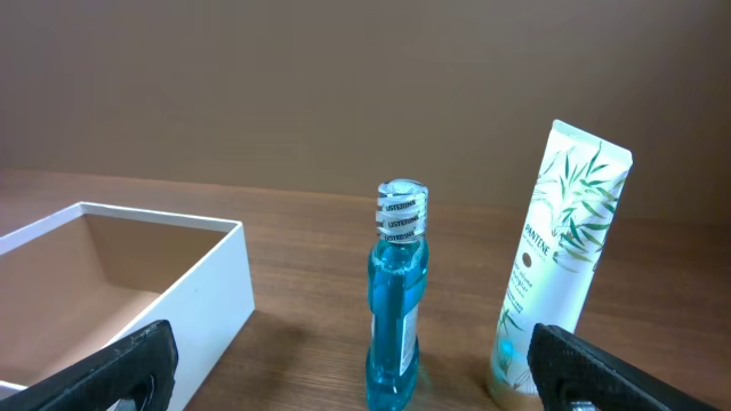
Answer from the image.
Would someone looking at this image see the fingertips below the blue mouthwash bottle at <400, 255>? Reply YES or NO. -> YES.
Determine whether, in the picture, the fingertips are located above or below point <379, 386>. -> The fingertips appear above point <379, 386> in the picture.
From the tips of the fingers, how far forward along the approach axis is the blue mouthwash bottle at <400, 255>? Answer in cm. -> Something like 12.1 cm.
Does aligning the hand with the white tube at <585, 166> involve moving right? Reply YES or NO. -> YES
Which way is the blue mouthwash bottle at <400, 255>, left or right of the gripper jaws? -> Going by the photo, right.
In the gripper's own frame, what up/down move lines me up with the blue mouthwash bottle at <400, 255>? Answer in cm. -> The gripper should go 5.1 cm down.
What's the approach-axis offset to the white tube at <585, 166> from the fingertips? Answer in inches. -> It's 4.6 in.
